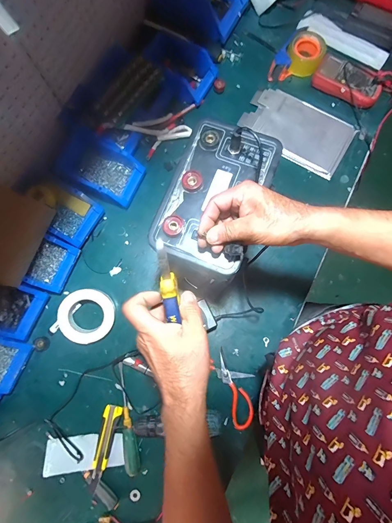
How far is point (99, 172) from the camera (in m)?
0.63
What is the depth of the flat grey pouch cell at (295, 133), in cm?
74.4
